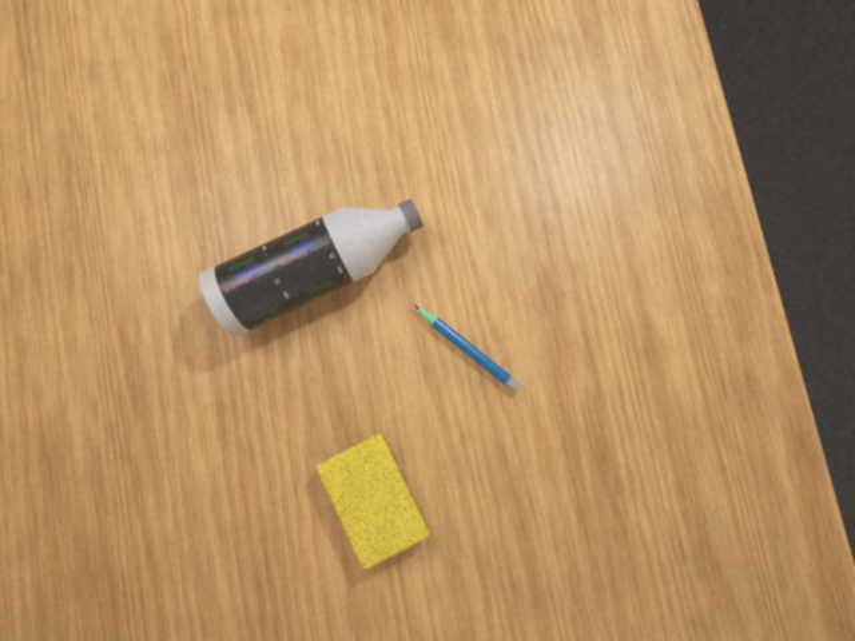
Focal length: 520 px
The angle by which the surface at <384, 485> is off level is 0°.
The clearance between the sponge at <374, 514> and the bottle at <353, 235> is 14.1cm.
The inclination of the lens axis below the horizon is 83°.
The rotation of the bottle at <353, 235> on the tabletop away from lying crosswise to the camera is 26°.
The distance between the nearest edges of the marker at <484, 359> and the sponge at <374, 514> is 11.2cm.
